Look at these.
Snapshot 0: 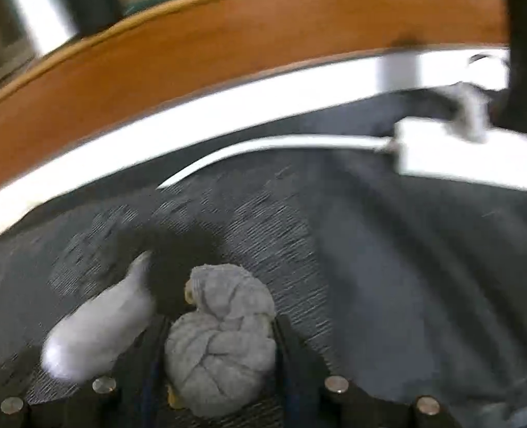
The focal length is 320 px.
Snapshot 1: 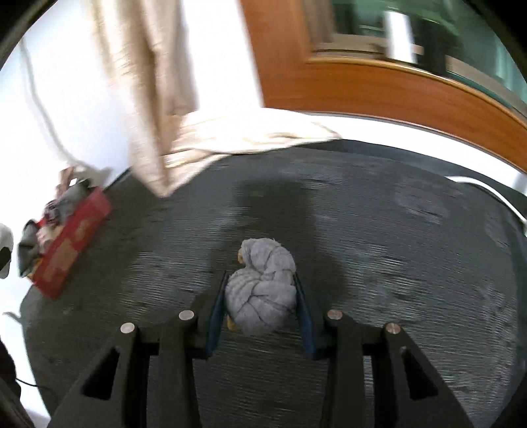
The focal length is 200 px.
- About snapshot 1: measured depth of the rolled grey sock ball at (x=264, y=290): 100 millimetres
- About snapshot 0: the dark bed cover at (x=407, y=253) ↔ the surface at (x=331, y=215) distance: 63 millimetres
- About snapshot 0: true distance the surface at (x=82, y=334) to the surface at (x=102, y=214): 172 millimetres
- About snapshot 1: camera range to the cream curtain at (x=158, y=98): 272 millimetres
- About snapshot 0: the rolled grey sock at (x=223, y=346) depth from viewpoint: 94 millimetres
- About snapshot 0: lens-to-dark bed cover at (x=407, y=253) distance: 191 millimetres
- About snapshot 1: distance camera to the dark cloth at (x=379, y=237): 182 millimetres
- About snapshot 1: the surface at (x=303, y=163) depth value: 296 millimetres
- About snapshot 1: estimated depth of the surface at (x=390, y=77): 213 millimetres
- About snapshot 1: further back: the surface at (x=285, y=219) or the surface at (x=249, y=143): The surface at (x=249, y=143)
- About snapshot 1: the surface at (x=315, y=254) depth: 187 millimetres
